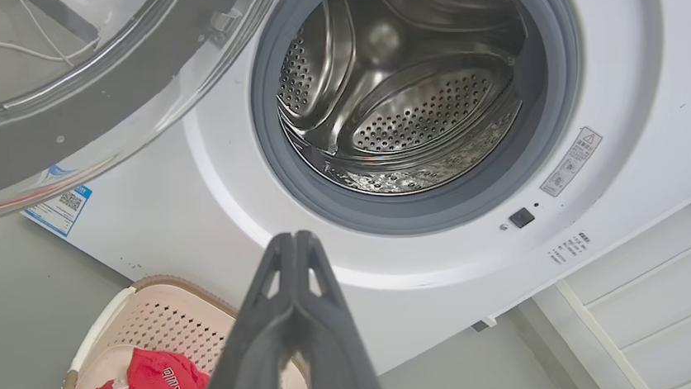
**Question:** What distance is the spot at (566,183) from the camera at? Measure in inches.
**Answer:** 19.9

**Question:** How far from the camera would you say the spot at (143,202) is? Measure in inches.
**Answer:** 20.2

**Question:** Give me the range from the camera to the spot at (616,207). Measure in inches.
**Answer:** 19.6

